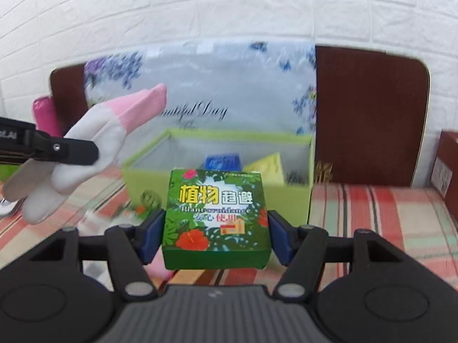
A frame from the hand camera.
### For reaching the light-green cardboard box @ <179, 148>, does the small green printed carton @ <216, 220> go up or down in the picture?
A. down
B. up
B. up

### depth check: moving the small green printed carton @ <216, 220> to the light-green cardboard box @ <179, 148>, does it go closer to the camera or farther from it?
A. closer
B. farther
B. farther

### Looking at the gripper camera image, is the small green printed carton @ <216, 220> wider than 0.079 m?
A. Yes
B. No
B. No

